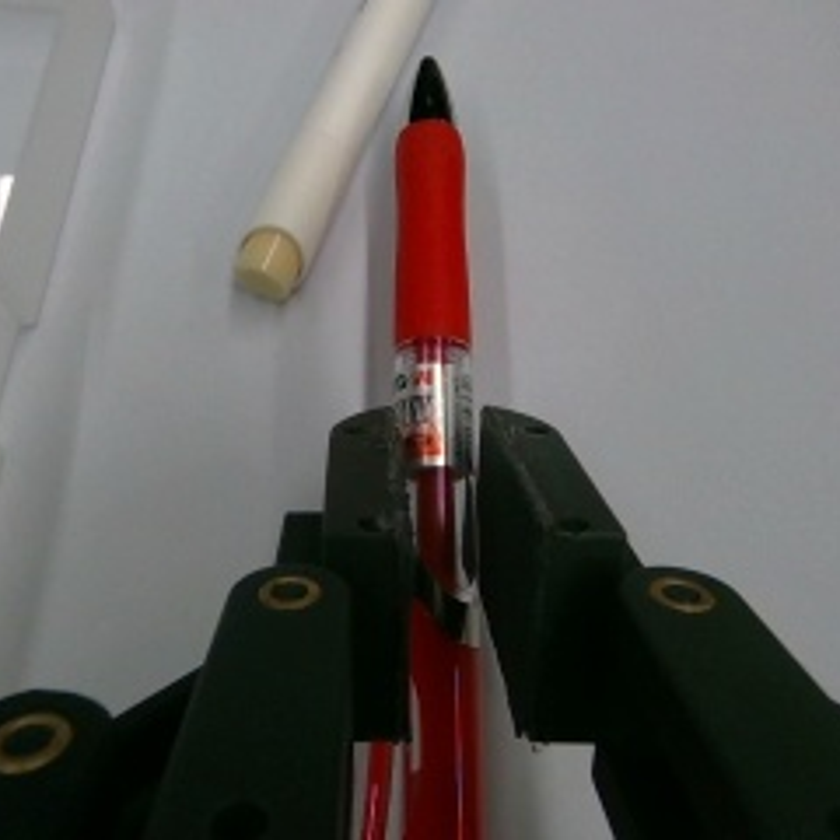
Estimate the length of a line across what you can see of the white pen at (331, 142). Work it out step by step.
Real span ≈ 1.1 cm
Edges: (303, 129), (360, 157)
Span in the image = √((360 − 303)² + (157 − 129)²) = 64 px
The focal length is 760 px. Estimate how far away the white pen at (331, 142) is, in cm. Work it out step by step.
Depth = focal length × real span ÷ span in the image = 760 × 1.1 ÷ 64 = 13.1 cm
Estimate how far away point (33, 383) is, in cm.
12.9
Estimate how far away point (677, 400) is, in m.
0.13
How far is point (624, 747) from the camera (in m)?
0.07
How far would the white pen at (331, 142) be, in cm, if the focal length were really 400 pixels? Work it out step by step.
Depth = focal length × real span ÷ span in the image = 400 × 1.1 ÷ 64 = 6.9 cm
